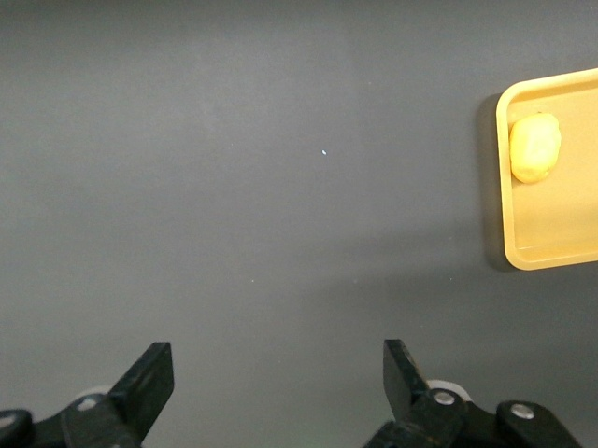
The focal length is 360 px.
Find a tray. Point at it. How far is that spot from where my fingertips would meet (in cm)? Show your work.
Where the fingertips would meet: at (279, 364), depth ≈ 16.4 cm
Tray: at (551, 214), depth ≈ 53.3 cm
Ahead = object depth - fingertip depth = 53.3 - 16.4 = 36.9 cm
Right of the fingertips ≈ 38.1 cm
Down from the fingertips ≈ -8.3 cm
Distance = √(ahead² + right² + down²) = √(36.9² + 38.1² + (-8.3)²) = 53.7 cm
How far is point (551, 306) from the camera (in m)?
0.564
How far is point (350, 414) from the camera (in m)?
0.613
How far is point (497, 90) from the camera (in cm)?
50.5
